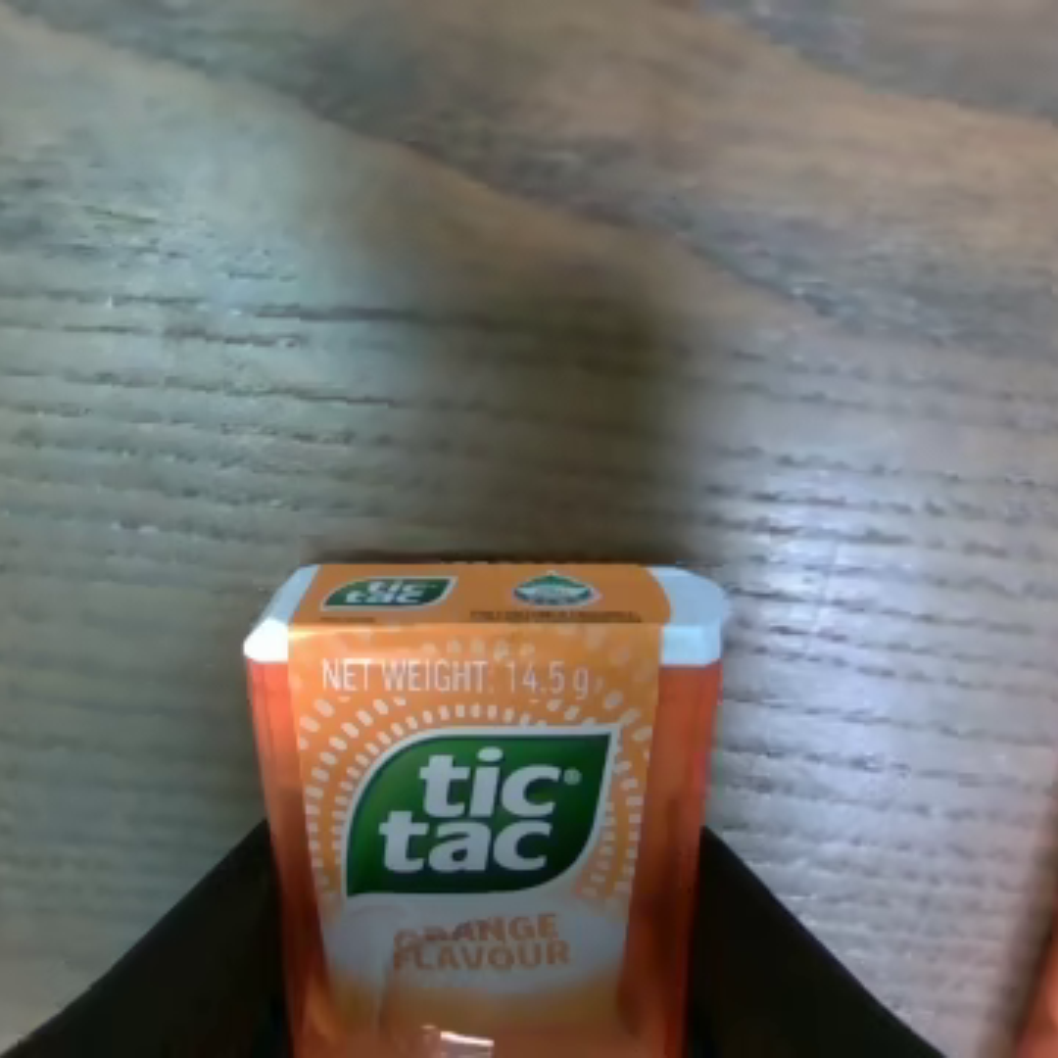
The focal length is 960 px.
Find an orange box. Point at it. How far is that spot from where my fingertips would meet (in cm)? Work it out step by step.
Where the fingertips would meet: pixel (469, 884), depth ≈ 9.6 cm
Orange box: pixel (483, 695), depth ≈ 7.6 cm
Forward = object depth − fingertip depth = 7.6 − 9.6 = -2.0 cm
Right of the fingertips ≈ 0.1 cm
Down from the fingertips ≈ -2.3 cm
Straight-line distance = √(forward² + right² + down²) = √((-2.0)² + 0.1² + (-2.3)²) = 3.0 cm
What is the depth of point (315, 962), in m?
0.08
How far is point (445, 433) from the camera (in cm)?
8.7
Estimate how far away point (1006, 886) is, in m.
0.10
